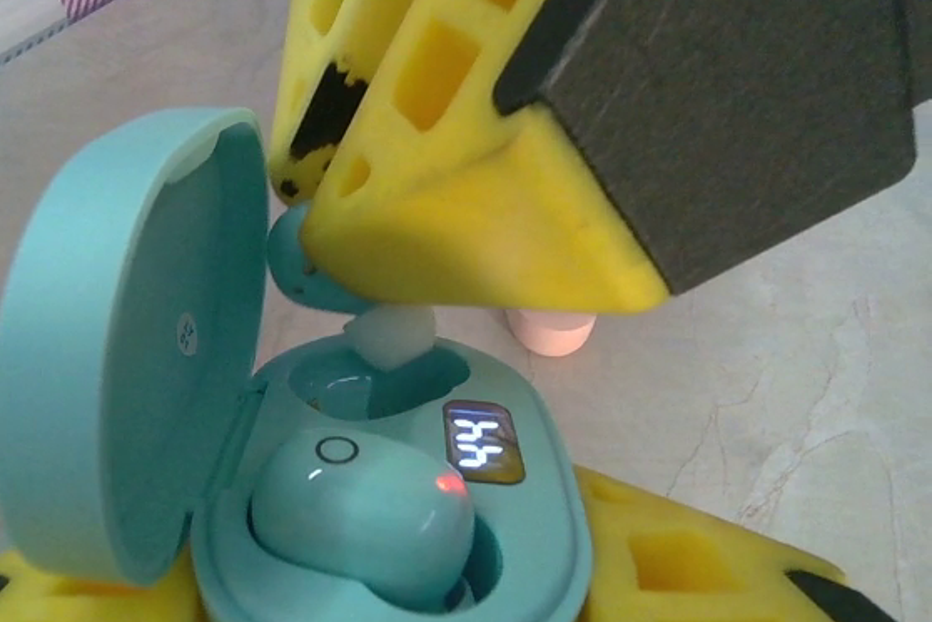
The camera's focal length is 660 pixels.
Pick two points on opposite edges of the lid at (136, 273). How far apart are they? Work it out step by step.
Real size ≈ 4.3 cm
Endpoints: (86, 575), (164, 110)
Size in pixels = √((164 - 86)² + (575 - 110)²) = 471 px
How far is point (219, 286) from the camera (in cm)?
8.6
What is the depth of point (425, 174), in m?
0.06
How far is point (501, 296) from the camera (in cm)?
7.2
